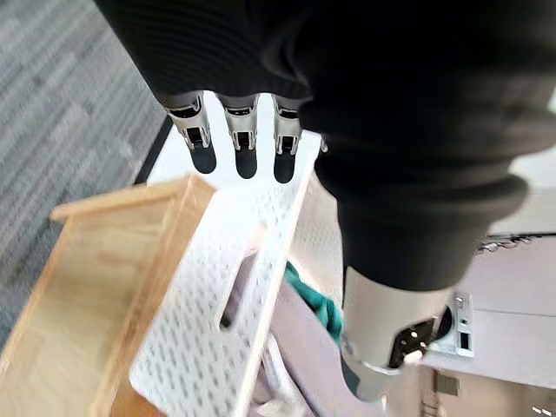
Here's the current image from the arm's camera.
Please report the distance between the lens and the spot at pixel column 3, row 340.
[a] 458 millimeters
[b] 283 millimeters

[a] 458 millimeters

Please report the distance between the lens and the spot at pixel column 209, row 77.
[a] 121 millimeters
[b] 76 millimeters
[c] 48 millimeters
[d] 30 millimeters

[b] 76 millimeters

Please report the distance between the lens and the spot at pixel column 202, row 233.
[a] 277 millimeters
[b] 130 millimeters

[a] 277 millimeters

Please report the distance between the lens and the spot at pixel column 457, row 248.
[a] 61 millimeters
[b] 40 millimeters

[a] 61 millimeters

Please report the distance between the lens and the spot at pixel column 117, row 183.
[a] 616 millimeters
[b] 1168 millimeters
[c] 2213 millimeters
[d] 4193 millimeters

[a] 616 millimeters

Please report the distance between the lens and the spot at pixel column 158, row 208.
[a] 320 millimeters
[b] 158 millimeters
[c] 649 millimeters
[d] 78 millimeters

[a] 320 millimeters

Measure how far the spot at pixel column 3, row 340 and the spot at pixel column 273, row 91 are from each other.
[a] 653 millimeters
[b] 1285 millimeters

[a] 653 millimeters

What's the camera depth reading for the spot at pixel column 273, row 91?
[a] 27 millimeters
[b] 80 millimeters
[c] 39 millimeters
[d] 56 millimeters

[b] 80 millimeters

